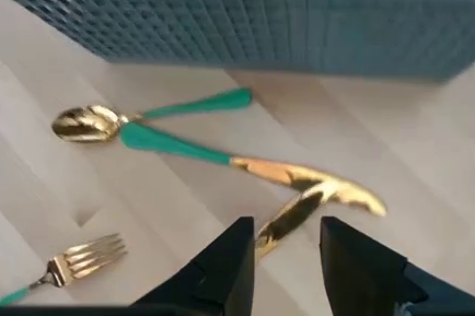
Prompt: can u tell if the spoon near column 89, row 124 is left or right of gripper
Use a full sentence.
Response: The lateral correction needed for the spoon near column 89, row 124 is to the left.

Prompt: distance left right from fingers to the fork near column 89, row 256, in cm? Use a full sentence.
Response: With respect to the gripper tips, the lateral displacement of the fork near column 89, row 256 is 15.9 cm to the left.

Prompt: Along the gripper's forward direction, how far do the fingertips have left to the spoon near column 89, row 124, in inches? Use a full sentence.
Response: The gripper's remaining advance to be level with the spoon near column 89, row 124 is 8.1 in.

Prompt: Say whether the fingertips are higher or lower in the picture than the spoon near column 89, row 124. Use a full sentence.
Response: In the picture, the fingertips appear lower than the spoon near column 89, row 124.

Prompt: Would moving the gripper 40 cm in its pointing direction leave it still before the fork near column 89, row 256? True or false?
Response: false

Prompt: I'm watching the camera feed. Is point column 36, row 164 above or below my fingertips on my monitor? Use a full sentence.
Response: Point column 36, row 164 appears above the fingertips in the picture.

